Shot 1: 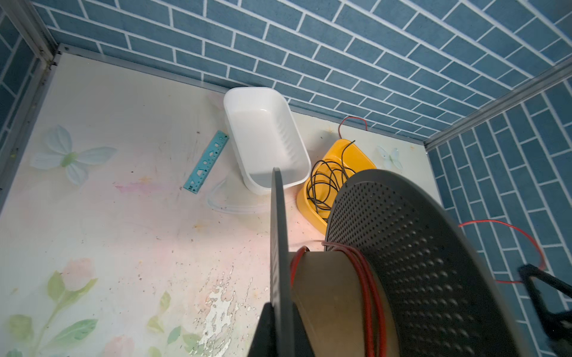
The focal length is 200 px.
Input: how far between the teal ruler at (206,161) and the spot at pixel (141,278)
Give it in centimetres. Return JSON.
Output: {"result_cm": 24.3}
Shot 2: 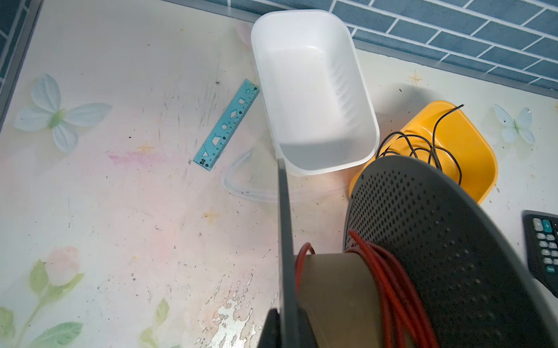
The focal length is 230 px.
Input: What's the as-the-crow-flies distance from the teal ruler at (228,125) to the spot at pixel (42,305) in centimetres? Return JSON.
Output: {"result_cm": 32.5}
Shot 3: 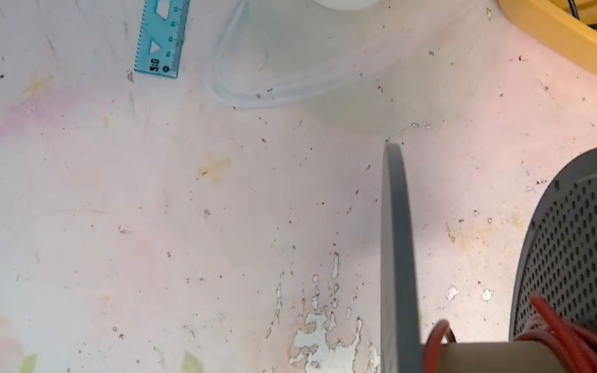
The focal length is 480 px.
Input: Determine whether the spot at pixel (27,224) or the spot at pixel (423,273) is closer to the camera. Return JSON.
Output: {"result": "spot at pixel (423,273)"}
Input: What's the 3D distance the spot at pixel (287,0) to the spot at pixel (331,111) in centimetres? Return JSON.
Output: {"result_cm": 8.0}
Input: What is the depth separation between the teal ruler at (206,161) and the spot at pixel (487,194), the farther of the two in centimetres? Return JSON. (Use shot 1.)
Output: {"result_cm": 21.3}
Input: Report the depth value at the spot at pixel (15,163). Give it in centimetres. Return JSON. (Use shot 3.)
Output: {"result_cm": 38.5}
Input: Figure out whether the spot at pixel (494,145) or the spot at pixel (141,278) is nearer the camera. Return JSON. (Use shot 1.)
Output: {"result": "spot at pixel (141,278)"}
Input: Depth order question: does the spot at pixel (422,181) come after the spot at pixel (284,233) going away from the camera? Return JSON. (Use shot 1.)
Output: {"result": true}
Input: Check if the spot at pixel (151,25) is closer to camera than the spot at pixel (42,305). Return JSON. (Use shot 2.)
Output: {"result": false}
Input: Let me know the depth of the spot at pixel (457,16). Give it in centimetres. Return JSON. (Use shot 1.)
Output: {"result_cm": 41.9}
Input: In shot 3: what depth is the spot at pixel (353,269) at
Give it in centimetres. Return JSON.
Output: {"result_cm": 32.6}
